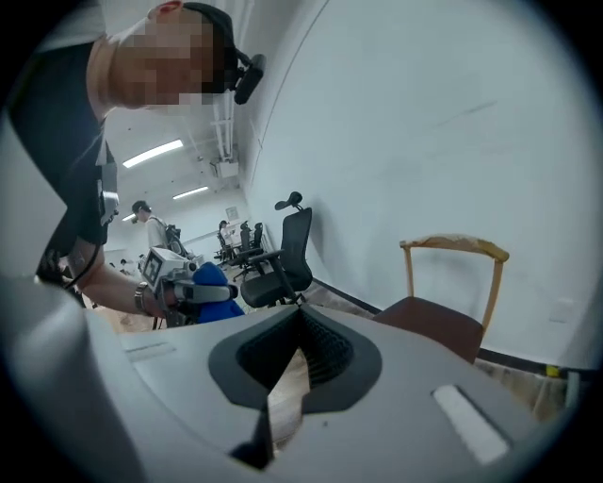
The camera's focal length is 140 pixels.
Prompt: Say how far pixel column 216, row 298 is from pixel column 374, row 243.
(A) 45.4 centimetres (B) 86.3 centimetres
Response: B

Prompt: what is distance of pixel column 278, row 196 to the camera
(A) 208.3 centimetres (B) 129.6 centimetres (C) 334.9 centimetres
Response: A

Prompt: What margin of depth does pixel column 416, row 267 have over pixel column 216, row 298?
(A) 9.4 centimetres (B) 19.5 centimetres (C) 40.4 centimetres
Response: C

